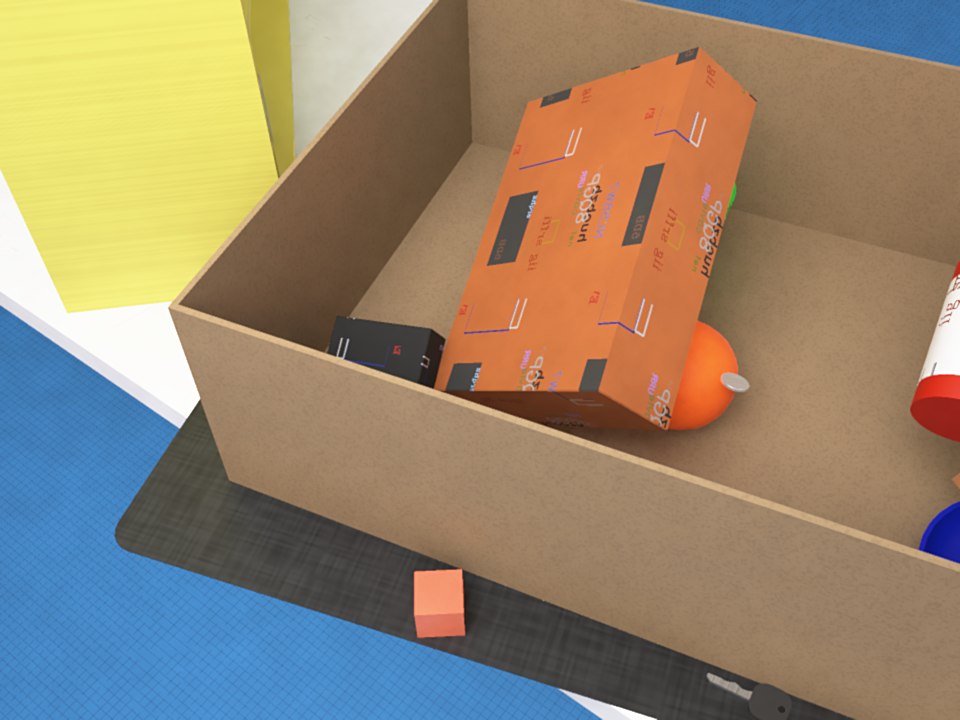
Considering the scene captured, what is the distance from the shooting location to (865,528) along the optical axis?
26.59 inches

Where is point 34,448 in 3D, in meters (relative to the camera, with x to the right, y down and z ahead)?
(-0.768, 0.153, 1.814)

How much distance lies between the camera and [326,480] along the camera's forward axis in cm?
65.6

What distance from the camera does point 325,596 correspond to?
2.151ft

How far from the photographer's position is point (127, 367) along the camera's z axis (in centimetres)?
78.4

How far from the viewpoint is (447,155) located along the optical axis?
0.90 metres

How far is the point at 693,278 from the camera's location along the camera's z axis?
63.1cm

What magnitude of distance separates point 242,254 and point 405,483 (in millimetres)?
170

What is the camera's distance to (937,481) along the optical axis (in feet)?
2.29

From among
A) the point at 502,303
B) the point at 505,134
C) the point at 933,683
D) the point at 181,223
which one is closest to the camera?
the point at 933,683

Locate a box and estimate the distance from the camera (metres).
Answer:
(601,248), 0.629 metres

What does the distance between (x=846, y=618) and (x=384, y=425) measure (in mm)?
260

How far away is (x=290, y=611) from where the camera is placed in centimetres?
160.2

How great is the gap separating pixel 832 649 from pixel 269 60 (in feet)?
2.47

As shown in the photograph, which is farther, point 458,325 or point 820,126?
point 820,126

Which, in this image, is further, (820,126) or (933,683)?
(820,126)

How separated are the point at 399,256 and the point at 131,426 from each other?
3.767ft

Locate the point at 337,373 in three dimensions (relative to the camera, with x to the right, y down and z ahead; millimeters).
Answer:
(-76, 7, 562)

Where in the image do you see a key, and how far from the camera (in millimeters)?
(759, 699), 603 millimeters
